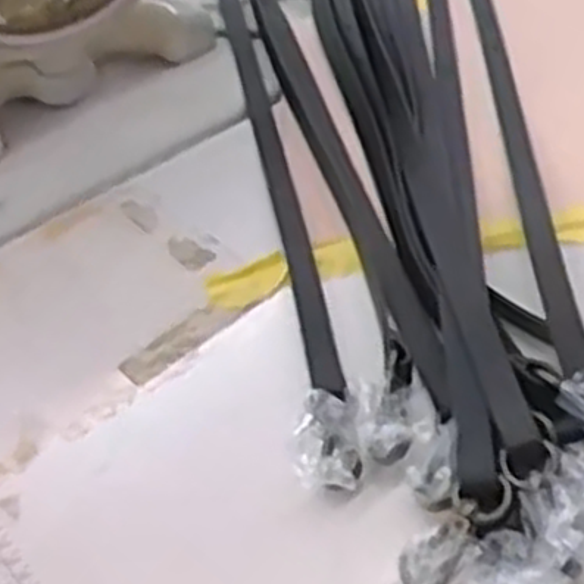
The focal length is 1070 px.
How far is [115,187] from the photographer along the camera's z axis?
611 mm

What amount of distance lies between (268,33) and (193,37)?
5.5 cm

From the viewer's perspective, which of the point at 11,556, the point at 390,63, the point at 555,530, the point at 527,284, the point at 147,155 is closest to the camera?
the point at 555,530

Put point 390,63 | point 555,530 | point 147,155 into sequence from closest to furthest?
point 555,530, point 147,155, point 390,63

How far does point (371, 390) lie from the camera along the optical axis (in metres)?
0.478

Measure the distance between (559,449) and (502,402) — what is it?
31mm

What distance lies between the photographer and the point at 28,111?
0.718 meters

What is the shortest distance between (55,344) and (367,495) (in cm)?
17.6

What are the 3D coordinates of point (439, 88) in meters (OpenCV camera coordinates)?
(0.094, -0.130, 0.681)

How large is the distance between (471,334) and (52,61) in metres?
0.361

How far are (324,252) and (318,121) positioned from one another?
0.477 ft

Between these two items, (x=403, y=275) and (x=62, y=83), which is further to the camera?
(x=62, y=83)

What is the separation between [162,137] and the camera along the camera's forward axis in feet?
2.133

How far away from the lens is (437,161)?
2.021 ft

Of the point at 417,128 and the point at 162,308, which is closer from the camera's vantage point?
the point at 162,308

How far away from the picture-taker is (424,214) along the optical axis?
576 millimetres

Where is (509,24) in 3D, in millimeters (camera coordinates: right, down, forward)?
(155, -191, 755)

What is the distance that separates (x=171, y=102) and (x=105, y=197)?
0.098 m

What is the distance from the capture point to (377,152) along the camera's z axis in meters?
0.640

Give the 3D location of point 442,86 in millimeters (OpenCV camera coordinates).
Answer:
(97, -133, 686)

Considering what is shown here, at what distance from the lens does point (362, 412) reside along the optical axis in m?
0.469

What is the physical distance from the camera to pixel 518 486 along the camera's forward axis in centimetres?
42.7

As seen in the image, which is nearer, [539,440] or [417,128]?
[539,440]
